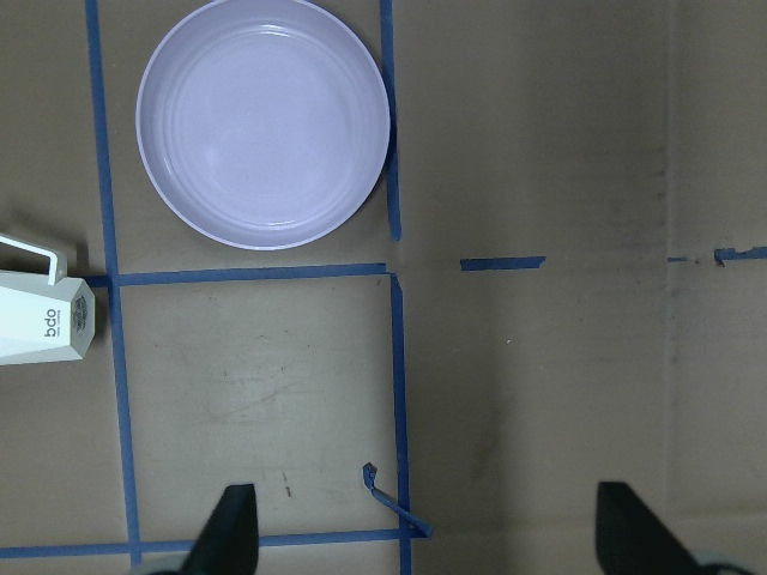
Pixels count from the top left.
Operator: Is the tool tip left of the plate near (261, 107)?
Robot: no
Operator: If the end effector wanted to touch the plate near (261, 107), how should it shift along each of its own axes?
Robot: 11.5 cm left, 17.5 cm up, 31.5 cm forward
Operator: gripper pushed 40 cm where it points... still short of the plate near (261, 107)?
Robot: no
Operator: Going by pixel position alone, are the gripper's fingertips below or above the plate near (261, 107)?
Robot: below
